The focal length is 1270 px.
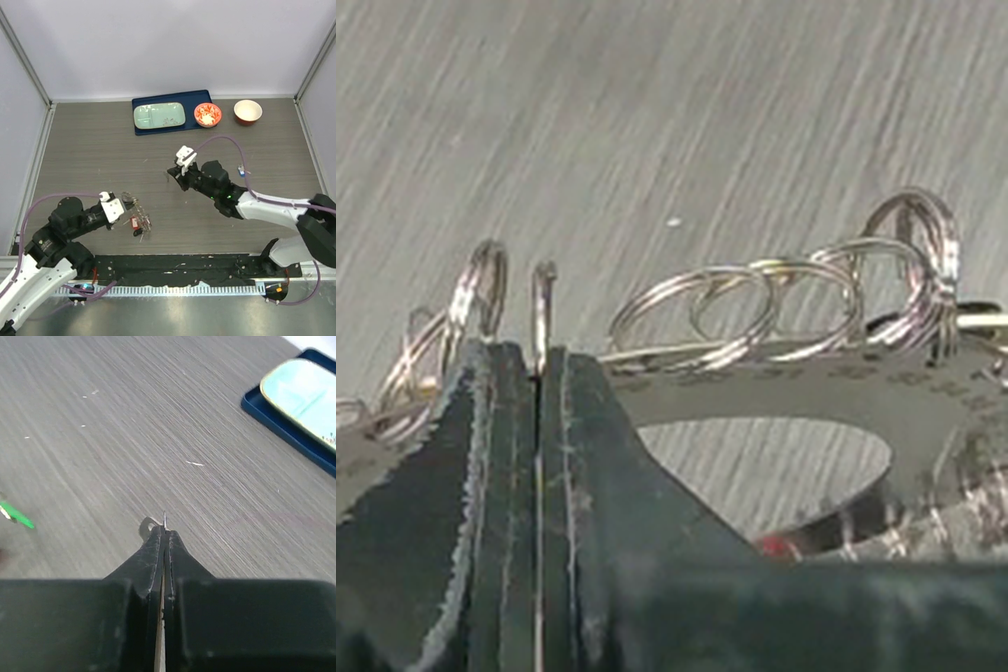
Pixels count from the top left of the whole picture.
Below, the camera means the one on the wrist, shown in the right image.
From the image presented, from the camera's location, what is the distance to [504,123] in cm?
38.6

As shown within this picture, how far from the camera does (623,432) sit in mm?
113

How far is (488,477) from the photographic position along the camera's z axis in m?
0.10

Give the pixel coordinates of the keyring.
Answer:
(945, 403)

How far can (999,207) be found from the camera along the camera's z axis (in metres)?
0.34

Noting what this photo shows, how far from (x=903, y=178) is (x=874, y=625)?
1.069ft

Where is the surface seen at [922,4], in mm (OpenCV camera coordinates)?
(73, -97, 368)

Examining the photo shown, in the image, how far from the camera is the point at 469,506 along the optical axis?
0.310 feet

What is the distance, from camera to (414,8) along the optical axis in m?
0.41

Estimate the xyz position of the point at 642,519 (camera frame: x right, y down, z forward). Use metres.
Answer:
(-0.002, 0.013, 0.093)

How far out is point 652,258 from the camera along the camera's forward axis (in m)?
0.36

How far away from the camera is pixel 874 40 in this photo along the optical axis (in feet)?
1.21
